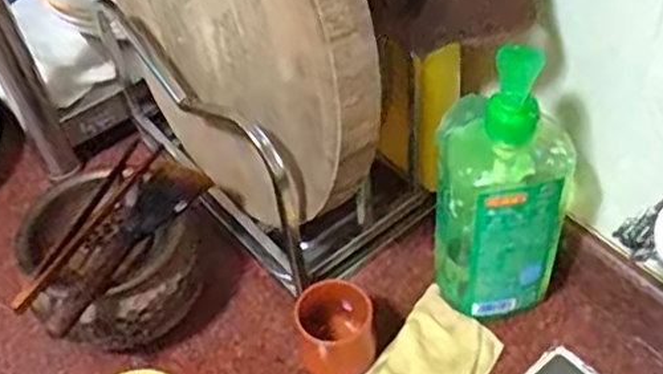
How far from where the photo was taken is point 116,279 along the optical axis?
0.589 metres

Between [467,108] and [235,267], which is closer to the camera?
[467,108]

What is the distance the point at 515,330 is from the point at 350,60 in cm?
29.7

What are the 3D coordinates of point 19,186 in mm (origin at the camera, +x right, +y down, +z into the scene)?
(-309, -1, 770)

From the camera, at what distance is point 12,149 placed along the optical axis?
76.9 cm

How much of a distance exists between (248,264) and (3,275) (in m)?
0.226

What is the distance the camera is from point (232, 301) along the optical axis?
26.99 inches

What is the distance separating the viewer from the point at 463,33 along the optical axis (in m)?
0.516

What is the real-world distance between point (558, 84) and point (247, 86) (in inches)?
9.27

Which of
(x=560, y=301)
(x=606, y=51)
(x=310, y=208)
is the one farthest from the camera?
(x=560, y=301)

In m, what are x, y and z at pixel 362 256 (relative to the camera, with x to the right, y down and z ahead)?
(0.028, 0.063, 0.703)

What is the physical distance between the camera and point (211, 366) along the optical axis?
650 mm

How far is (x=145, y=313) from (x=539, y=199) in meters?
0.310

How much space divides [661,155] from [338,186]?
229mm

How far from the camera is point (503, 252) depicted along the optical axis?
1.915 feet

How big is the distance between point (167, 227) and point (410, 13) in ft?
0.827

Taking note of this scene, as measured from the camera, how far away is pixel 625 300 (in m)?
0.637

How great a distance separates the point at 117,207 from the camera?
2.087 ft

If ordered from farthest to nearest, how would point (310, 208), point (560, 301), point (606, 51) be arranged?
1. point (560, 301)
2. point (310, 208)
3. point (606, 51)

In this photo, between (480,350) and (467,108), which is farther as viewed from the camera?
(480,350)

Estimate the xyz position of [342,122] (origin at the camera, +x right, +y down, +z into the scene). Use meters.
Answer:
(0.007, -0.042, 0.505)

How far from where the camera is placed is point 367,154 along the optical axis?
21.84 inches

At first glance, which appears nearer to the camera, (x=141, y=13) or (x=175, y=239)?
(x=175, y=239)
